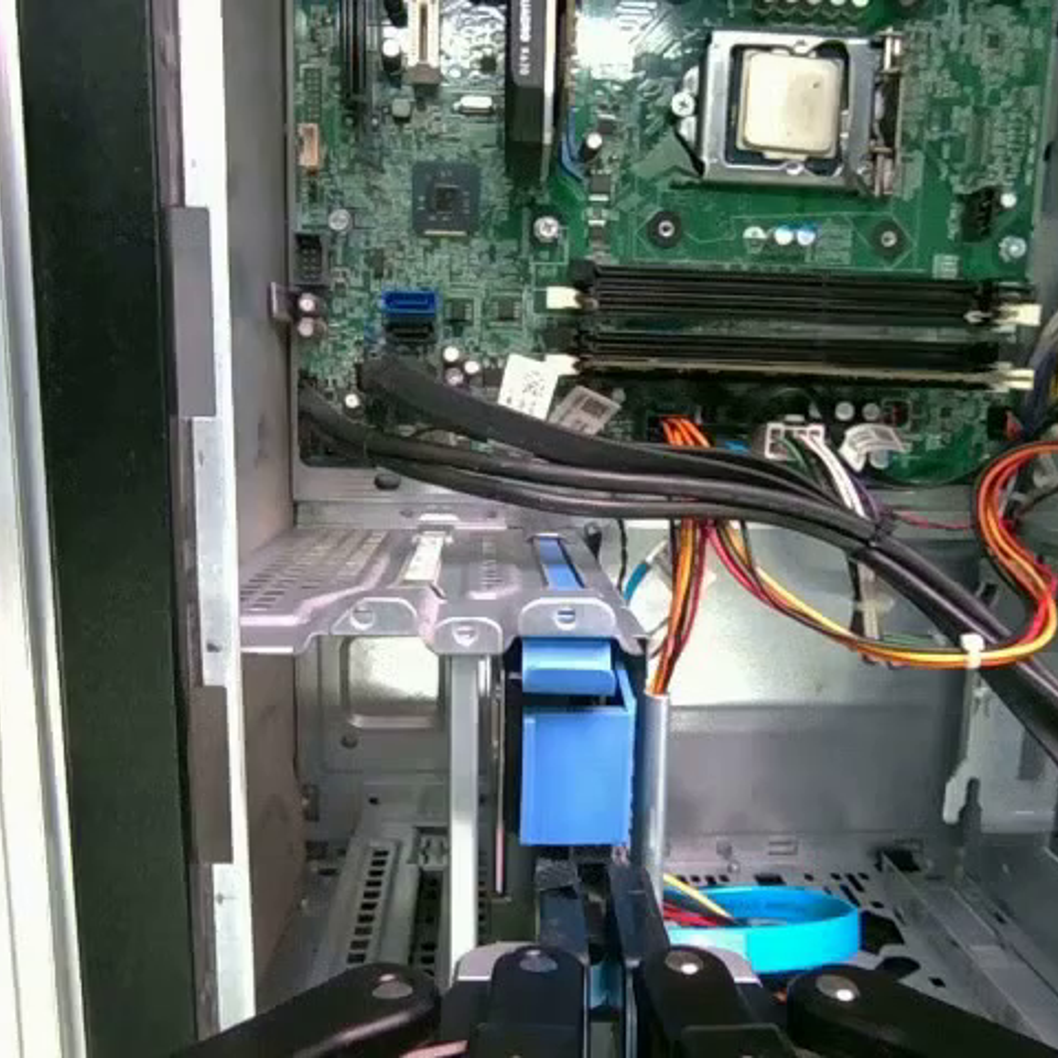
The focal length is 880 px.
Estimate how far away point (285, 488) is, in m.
0.286
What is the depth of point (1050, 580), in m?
0.249
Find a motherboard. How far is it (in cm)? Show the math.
Pixel: (739, 214)
Opposite edges: (297, 235), (1031, 241)
Size in the image = √((1031 - 297)² + (241 - 235)²) = 734 px
Actual size ≈ 24.1 cm
Depth = focal length · actual size / size in the image = 880 · 24.1 / 734 = 28.9 cm
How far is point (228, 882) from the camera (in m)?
0.151
